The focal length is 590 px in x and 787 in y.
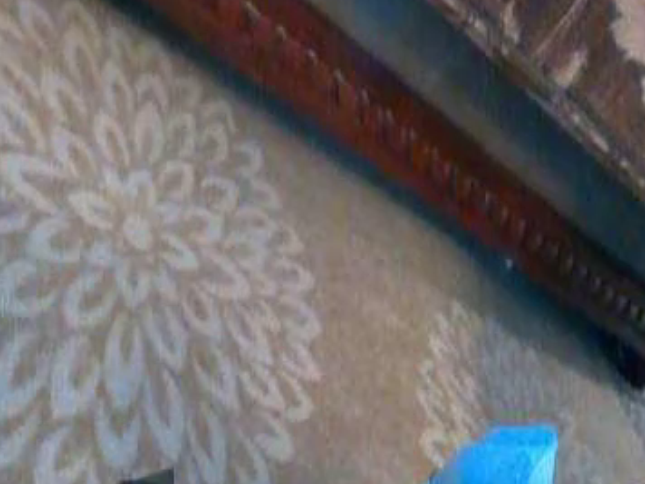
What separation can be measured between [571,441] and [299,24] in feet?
2.276

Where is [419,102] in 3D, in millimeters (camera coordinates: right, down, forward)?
(113, -123, 721)

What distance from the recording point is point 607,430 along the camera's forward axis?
109.8 cm

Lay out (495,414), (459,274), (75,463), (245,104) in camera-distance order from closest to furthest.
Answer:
(75,463)
(245,104)
(495,414)
(459,274)

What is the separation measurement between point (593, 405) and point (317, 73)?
752 millimetres

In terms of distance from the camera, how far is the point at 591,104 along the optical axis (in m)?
0.625

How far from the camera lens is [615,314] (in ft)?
3.384

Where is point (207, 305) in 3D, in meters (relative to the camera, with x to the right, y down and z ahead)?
(-0.115, 0.048, 0.579)

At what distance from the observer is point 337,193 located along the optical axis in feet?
2.696

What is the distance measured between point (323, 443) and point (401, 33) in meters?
0.342

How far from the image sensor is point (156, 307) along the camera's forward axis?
1.759 ft

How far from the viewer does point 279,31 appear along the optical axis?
0.632 metres

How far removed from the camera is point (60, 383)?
1.451 feet

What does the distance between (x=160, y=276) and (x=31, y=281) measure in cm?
12.3

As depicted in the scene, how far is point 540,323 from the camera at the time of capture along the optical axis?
1.087 meters

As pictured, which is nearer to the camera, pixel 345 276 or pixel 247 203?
pixel 247 203

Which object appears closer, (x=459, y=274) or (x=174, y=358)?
(x=174, y=358)
